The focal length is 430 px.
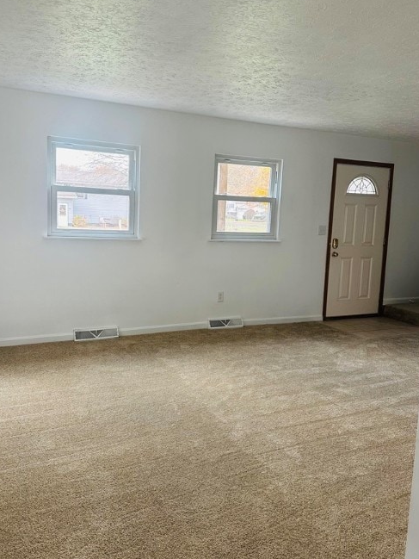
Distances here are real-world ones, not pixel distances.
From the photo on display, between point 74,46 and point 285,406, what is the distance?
2.83 metres

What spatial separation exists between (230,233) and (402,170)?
2.84 meters

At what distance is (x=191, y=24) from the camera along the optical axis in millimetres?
2335

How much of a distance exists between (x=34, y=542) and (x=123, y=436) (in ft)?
2.94

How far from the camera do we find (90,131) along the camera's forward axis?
13.9 ft

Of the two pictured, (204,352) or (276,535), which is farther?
(204,352)

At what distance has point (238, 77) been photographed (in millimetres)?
3269

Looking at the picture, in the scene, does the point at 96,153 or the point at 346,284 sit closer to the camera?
the point at 96,153

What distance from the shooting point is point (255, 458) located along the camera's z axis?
97.6 inches

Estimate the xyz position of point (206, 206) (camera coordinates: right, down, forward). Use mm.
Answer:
(-32, -843, 4941)

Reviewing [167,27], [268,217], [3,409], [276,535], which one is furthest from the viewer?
[268,217]

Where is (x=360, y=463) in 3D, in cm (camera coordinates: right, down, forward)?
(84, 103, 249)

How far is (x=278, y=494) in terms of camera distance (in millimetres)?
2173

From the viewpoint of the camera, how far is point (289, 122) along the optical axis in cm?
495

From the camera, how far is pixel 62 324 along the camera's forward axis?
4395 mm

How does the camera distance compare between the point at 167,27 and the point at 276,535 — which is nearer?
the point at 276,535

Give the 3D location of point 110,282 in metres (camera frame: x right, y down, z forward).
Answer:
(-1.05, 0.03, 4.55)

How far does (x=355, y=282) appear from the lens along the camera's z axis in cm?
610

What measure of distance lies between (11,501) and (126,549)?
63 cm

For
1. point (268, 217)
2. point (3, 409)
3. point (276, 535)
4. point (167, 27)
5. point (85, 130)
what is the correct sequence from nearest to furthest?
point (276, 535) → point (167, 27) → point (3, 409) → point (85, 130) → point (268, 217)

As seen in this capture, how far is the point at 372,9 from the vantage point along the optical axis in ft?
6.98

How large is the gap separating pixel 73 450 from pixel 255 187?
12.3 feet

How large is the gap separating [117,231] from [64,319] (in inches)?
41.8
